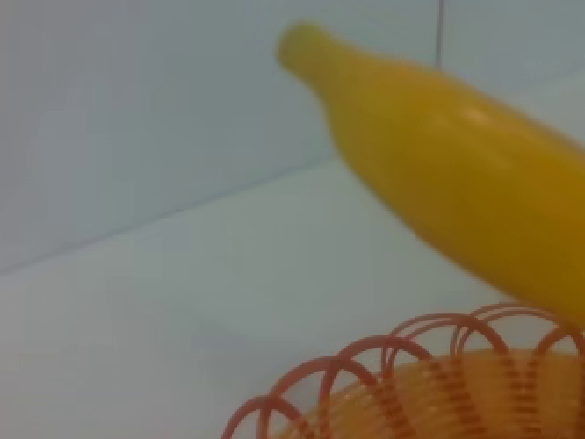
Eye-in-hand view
So is the point at [30, 346] further from the camera than 220 millimeters, would you say? Answer in JSON. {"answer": true}
So is the point at [150, 34] further from the camera than 300 millimeters, would you say? Answer in JSON. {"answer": true}
So is the point at [74, 301] further from the camera than 260 millimeters, would you say? Answer in JSON. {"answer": true}
